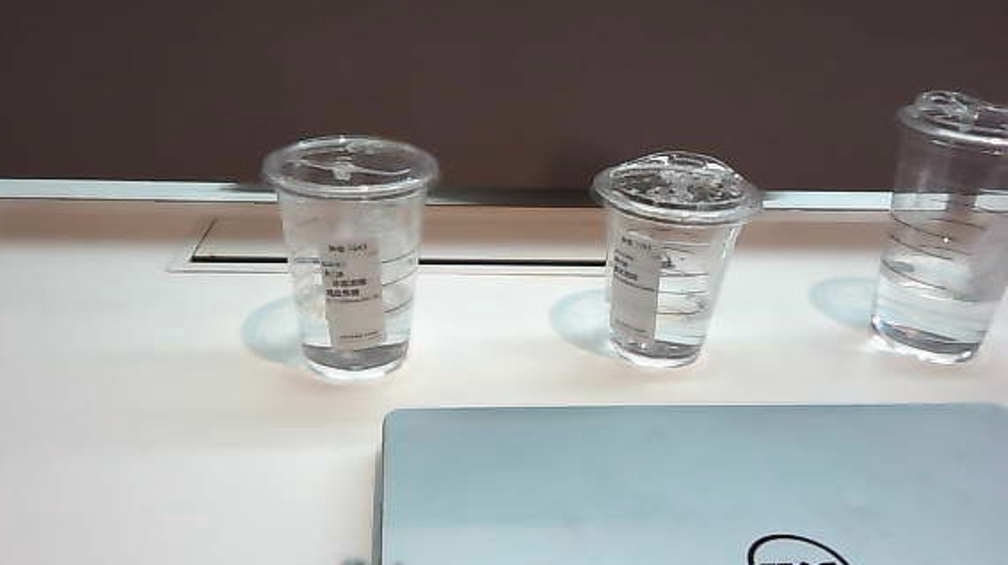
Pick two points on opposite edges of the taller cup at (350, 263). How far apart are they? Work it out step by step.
True span ≈ 14.0 cm
Endpoints: (350, 137), (350, 377)
Span in the image = 377 - 137 = 240 px
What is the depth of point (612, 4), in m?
0.672
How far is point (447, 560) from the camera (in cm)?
31.9
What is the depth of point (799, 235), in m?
0.714
